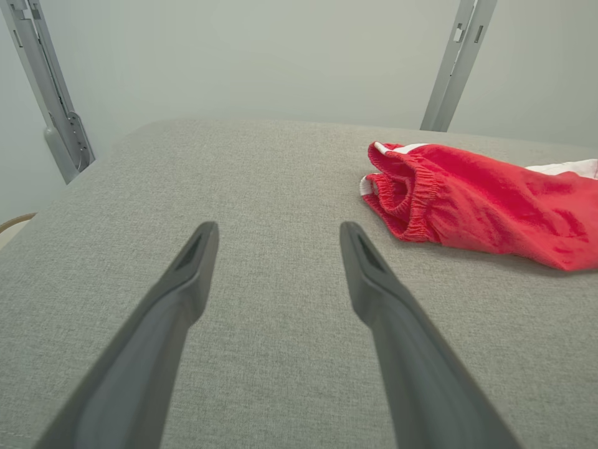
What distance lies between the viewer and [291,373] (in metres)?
0.21

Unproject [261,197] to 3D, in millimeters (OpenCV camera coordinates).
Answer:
(-41, -29, 325)

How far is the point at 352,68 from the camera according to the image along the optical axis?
0.73m

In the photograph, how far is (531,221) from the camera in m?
0.30

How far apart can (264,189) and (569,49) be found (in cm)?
82.1

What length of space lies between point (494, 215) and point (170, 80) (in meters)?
0.79

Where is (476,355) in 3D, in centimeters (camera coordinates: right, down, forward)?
(12.5, 9.2, 22.6)

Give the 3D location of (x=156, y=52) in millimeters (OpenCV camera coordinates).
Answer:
(-353, -429, 702)

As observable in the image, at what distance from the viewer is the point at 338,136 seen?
1.536ft

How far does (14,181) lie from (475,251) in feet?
2.78

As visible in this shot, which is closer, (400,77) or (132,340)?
(132,340)

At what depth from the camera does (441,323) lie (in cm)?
23.9

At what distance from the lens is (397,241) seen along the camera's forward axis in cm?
29.1

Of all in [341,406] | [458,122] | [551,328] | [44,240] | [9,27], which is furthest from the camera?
[458,122]

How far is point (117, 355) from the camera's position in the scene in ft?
0.19

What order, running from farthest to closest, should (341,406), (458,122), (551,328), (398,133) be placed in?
(458,122) → (398,133) → (551,328) → (341,406)

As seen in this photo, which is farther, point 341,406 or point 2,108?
point 2,108

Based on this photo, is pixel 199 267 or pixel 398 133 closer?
pixel 199 267

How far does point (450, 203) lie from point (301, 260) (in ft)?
0.43

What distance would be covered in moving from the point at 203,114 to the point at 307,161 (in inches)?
21.45

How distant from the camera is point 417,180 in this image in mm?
264

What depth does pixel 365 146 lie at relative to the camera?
0.43 meters

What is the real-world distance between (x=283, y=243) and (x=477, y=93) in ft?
2.44
